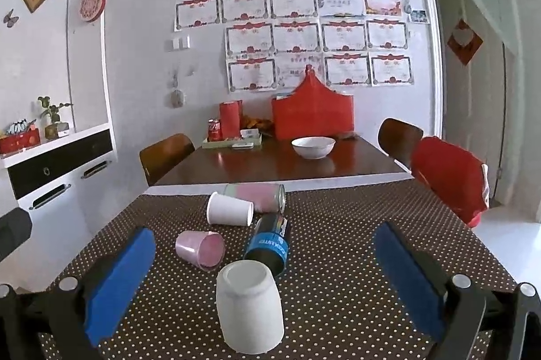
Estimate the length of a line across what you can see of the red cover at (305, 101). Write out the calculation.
True size ≈ 42.3 cm
Endpoints: (271, 105), (353, 97)
Size in the image = sqrt((353 - 271)^2 + (105 - 97)^2) = 82 px
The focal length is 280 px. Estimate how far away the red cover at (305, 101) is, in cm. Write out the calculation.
Distance from the camera = focal length * true size / size in the image = 280 * 42.3 / 82 = 144.4 cm
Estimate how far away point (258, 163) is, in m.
1.053
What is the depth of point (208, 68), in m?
1.561
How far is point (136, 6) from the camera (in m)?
1.482
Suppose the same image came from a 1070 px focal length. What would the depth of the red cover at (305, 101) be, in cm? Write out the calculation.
Distance from the camera = focal length * true size / size in the image = 1070 * 42.3 / 82 = 552.0 cm
